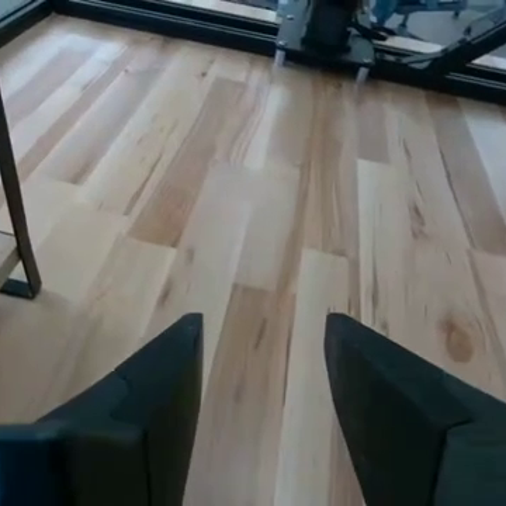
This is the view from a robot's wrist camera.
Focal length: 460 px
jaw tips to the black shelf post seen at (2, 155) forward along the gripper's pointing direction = 117 millimeters.
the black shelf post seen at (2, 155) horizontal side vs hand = Left.
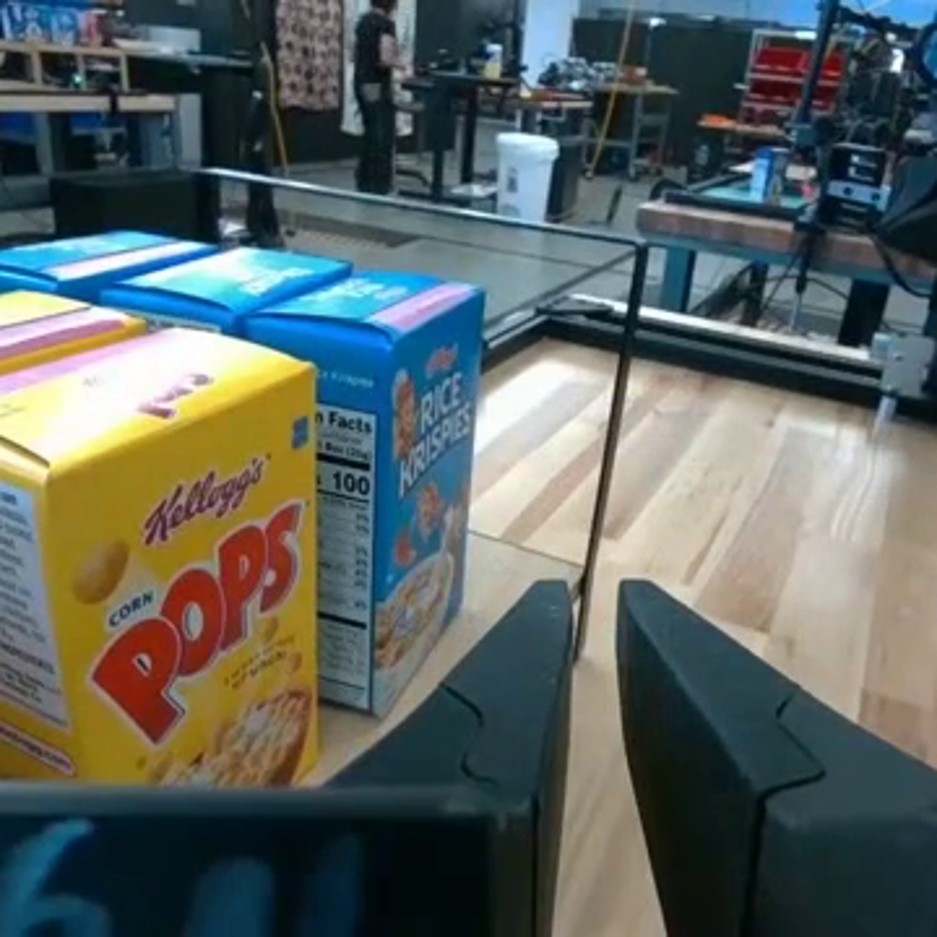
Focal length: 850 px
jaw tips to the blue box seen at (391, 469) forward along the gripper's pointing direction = 114 millimeters.
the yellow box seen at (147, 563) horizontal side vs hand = Left.
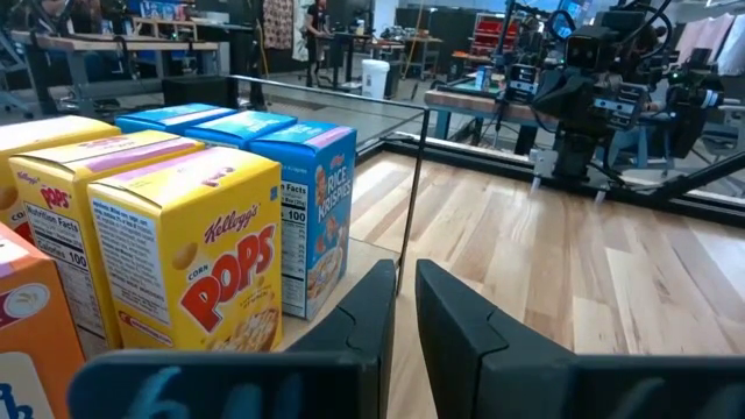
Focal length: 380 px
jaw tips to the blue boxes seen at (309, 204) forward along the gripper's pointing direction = 112 millimeters.
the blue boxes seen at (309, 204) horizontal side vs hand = Left.
